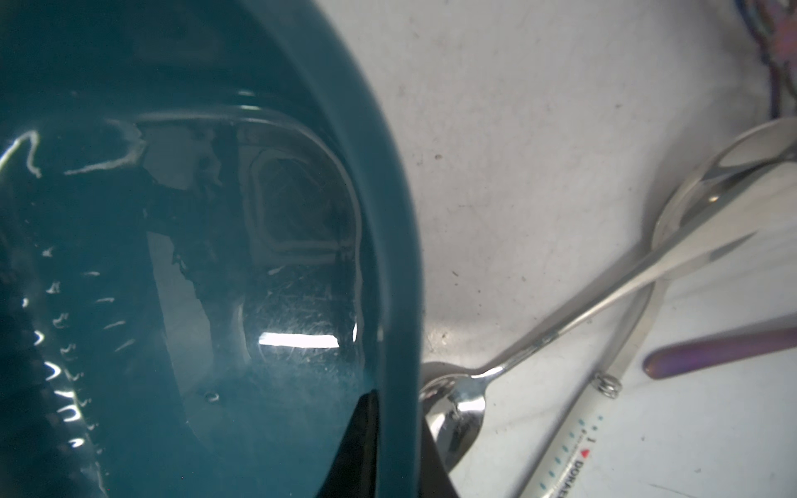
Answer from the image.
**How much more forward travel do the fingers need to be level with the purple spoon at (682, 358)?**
Still 1.6 cm.

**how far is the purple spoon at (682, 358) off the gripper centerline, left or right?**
Close to 11.1 cm to the right.

